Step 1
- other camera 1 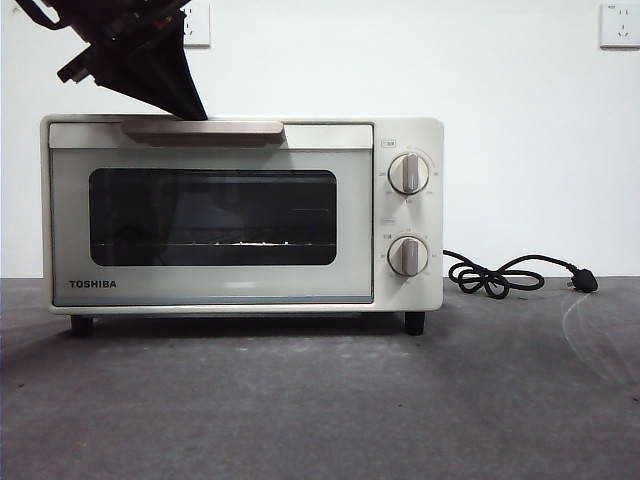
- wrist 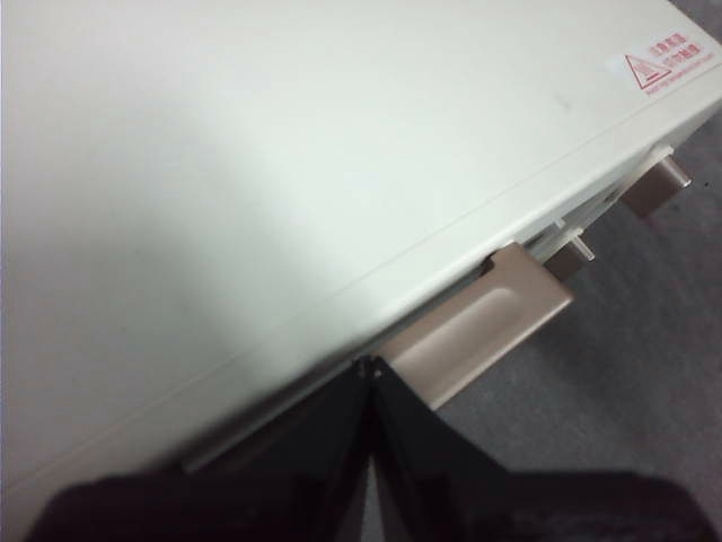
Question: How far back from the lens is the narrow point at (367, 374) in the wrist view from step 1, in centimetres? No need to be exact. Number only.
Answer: 12

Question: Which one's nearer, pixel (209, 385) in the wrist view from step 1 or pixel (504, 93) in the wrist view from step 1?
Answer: pixel (209, 385) in the wrist view from step 1

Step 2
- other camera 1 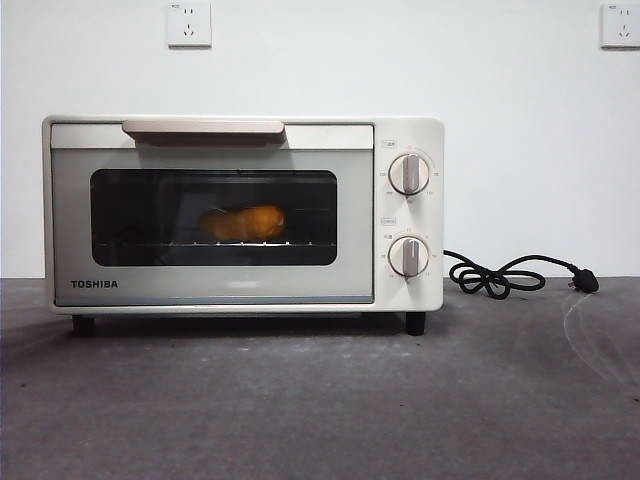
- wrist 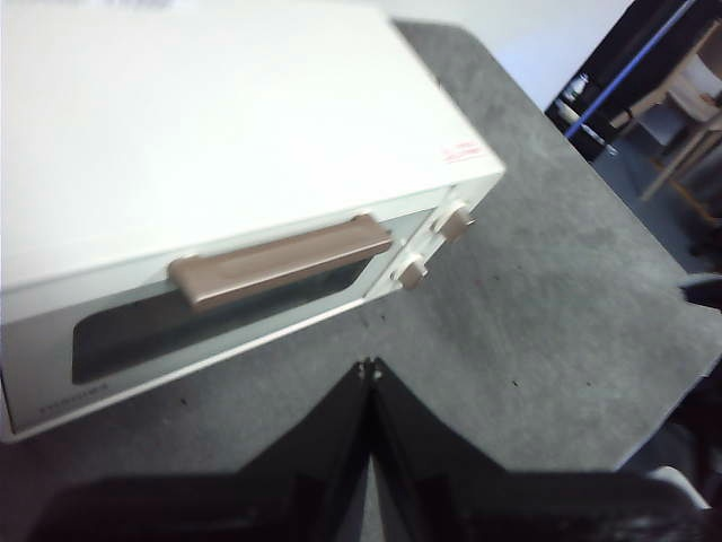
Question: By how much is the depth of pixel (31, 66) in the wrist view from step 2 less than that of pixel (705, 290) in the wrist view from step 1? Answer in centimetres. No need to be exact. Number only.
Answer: 16

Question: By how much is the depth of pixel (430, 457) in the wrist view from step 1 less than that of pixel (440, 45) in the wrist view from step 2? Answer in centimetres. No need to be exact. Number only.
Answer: 92

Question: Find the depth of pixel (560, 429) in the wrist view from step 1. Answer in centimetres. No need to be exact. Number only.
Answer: 35

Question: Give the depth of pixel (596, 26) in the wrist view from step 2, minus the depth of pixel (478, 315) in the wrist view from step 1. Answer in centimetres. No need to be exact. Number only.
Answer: 134

